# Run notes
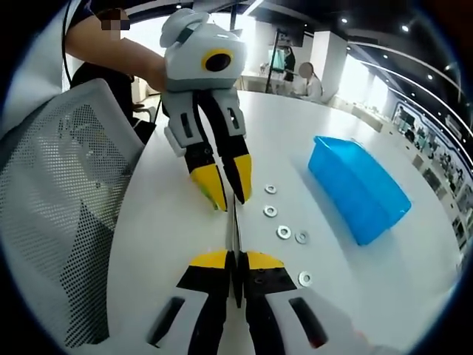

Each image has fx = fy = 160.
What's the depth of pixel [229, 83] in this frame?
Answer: 0.142 meters
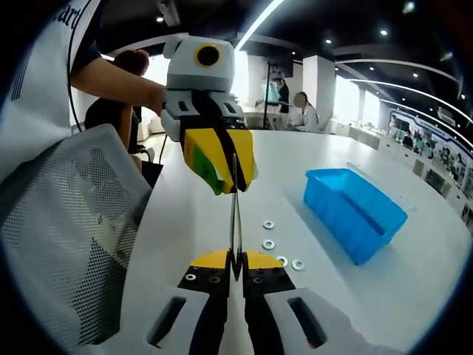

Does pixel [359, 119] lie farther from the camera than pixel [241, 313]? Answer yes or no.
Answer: yes
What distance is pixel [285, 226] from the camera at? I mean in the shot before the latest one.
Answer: 0.153 meters
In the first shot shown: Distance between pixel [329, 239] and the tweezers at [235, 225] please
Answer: 0.106 meters
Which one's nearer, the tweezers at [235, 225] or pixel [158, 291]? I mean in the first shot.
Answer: pixel [158, 291]
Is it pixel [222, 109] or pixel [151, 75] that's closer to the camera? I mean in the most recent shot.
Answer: pixel [222, 109]
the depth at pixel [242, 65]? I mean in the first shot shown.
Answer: 0.117 meters
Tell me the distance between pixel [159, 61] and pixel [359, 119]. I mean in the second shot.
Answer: 5.855 meters
